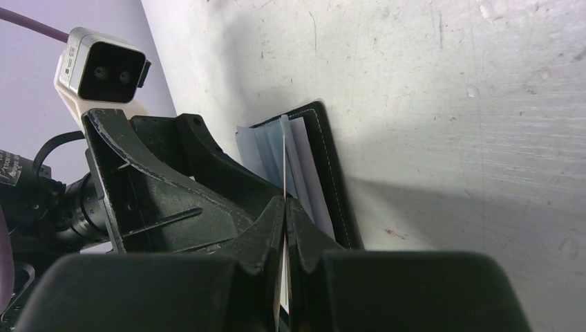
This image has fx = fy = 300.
Operator: How far does the spot at pixel (294, 202) sit from the spot at pixel (437, 118) (inches)?
Robot: 2.6
Operator: I'd like the distance from the camera to the spot at pixel (437, 118). Report lengths in inches.
Robot: 4.0
Operator: Could you estimate how far the spot at pixel (221, 186) is from the camera (inches)?
Robot: 8.7
Operator: Tell me the distance between the camera and the spot at pixel (294, 202). Report lengths in inches.
Robot: 5.2
Operator: How far away from the viewer does the spot at pixel (377, 138) sit (inches)?
Robot: 5.2
Operator: Camera-to-spot at pixel (254, 70) range (inches)?
Robot: 8.7
Operator: how far away is the spot at pixel (64, 99) from the camera in this shot
Report lengths in inches.
Robot: 7.7
